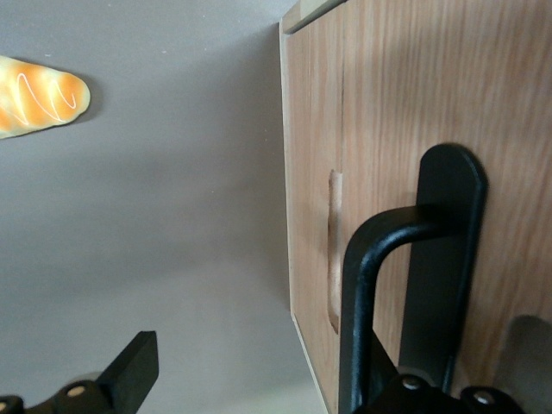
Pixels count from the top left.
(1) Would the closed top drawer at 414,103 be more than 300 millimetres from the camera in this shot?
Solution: Nope
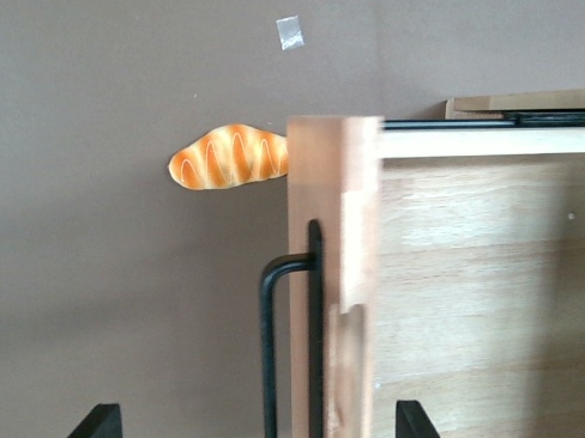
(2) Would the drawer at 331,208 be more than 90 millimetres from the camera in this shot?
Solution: Yep
